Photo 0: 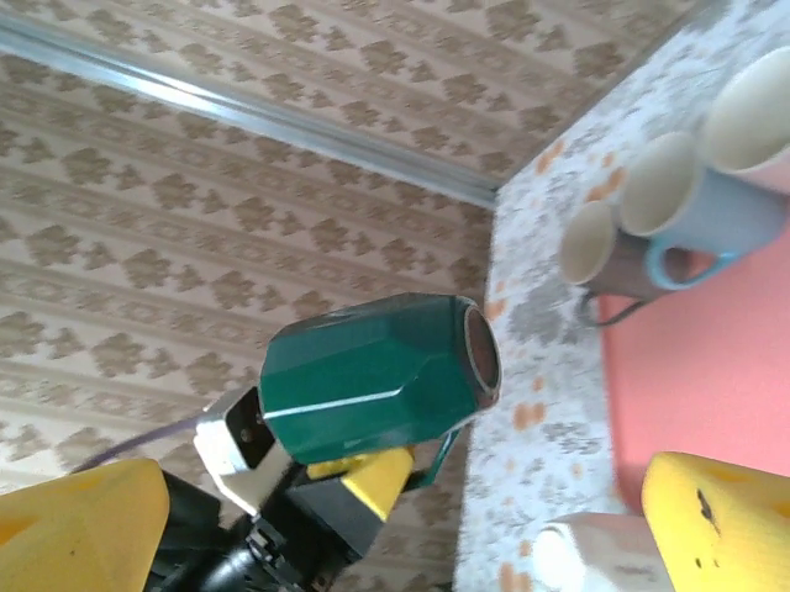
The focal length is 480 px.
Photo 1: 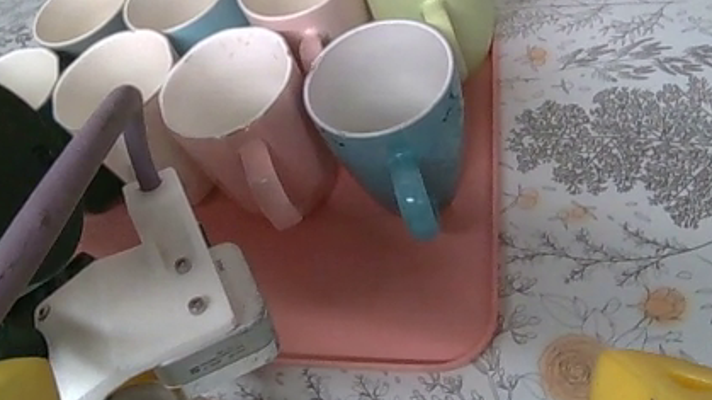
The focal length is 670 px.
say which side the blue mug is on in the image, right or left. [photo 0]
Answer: right
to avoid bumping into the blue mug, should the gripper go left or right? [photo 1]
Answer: right
